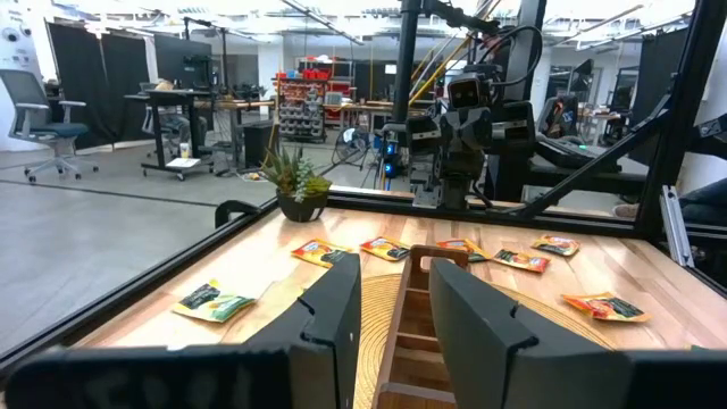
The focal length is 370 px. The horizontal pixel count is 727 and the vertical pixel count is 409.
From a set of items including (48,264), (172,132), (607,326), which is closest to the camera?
(607,326)

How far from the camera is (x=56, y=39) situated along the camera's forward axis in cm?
361.7

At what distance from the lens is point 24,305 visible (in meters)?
1.599

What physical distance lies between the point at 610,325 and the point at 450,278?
50.5cm

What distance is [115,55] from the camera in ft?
13.267

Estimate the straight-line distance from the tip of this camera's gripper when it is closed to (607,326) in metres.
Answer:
0.489

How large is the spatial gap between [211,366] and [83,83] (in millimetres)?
5029

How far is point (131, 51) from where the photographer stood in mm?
4137

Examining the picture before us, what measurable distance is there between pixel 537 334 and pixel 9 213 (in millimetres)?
3448

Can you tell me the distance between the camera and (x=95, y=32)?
12.607ft

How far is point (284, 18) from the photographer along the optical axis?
421.2 centimetres

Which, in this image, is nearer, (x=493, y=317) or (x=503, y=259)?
(x=493, y=317)

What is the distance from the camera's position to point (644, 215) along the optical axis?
698mm

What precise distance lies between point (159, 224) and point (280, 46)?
9.389 feet

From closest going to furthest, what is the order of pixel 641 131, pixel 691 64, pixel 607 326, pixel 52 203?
pixel 607 326 → pixel 691 64 → pixel 641 131 → pixel 52 203

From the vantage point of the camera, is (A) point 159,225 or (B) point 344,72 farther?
(B) point 344,72

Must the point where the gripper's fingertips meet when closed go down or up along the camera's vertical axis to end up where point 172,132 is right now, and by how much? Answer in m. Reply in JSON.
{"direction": "up", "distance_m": 0.847}

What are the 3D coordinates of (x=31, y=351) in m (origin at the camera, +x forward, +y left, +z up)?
(0.372, 0.342, -0.147)

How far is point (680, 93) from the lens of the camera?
60.2cm

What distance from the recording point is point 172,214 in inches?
98.78

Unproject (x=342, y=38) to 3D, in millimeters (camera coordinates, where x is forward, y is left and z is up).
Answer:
(4184, 276, 1939)

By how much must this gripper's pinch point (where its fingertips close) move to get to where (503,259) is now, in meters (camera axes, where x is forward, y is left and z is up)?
(0.515, -0.223, -0.069)

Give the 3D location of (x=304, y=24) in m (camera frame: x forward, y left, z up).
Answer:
(4.197, 0.707, 2.103)

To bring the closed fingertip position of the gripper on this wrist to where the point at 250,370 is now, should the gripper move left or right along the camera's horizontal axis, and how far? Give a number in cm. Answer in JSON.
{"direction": "left", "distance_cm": 2.1}

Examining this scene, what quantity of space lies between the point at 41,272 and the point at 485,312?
8.011ft

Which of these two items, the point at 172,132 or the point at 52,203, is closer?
the point at 52,203

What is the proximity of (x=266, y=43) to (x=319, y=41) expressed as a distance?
2.194 feet
